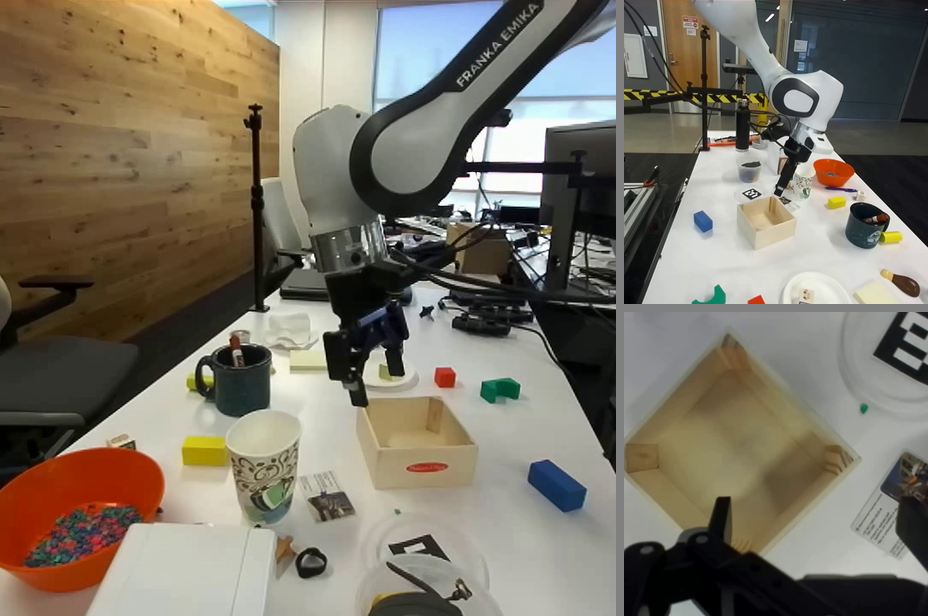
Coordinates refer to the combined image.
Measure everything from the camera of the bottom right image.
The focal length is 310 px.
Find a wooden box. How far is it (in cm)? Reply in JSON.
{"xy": [728, 434], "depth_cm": 27.3}
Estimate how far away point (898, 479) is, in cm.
26.8
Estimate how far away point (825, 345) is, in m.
0.27
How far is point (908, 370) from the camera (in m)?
0.26
